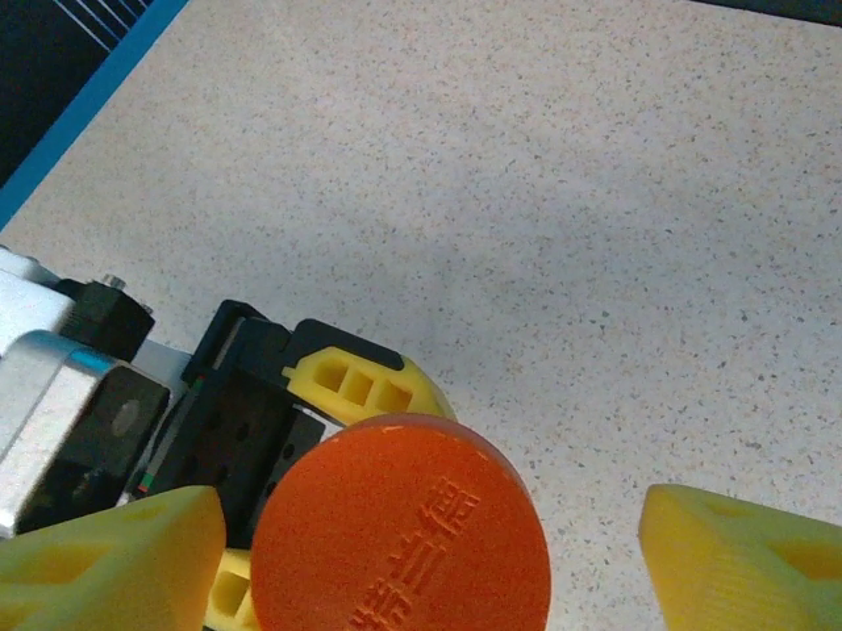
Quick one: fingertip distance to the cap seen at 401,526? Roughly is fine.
roughly 11 mm

